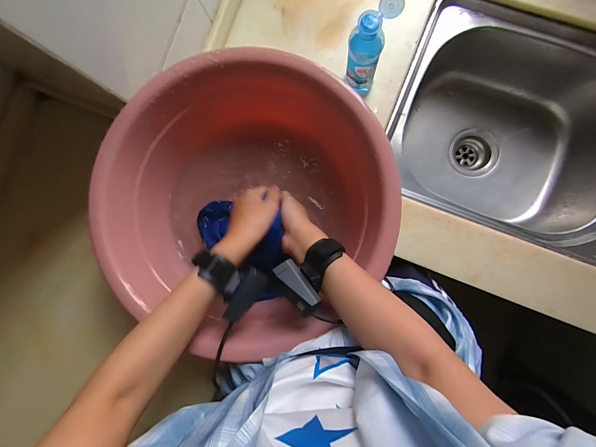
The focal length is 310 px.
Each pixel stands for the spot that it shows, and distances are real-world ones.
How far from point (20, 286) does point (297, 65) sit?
67.3 cm

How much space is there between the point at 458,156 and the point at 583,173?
0.824ft

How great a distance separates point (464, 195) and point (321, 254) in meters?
0.557

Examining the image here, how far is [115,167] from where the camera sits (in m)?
0.430

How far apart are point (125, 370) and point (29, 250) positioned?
0.488 m

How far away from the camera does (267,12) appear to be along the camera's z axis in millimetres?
581

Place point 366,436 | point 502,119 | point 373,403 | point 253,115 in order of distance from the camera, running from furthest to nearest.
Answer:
point 502,119, point 253,115, point 373,403, point 366,436

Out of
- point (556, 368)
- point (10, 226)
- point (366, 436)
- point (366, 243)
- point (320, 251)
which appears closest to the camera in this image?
point (366, 436)

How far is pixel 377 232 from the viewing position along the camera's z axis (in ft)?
1.315

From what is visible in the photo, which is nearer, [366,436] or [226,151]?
[366,436]

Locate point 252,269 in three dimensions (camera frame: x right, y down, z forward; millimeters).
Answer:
(-58, 59, 393)

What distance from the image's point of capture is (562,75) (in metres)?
0.660

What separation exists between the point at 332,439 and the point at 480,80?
2.684 feet

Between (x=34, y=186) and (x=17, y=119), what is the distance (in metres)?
0.133

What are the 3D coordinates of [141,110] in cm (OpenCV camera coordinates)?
(-21.5, -15.6, 42.3)

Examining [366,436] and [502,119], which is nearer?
[366,436]

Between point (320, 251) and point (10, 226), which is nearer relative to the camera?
point (320, 251)

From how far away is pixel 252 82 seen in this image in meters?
0.501

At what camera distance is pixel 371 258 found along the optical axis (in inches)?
15.50

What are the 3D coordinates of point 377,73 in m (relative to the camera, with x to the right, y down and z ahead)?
(0.145, -0.274, 0.564)

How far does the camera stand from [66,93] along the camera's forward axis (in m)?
0.618

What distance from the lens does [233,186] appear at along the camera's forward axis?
55.4cm

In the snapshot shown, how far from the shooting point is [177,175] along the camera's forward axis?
1.750ft
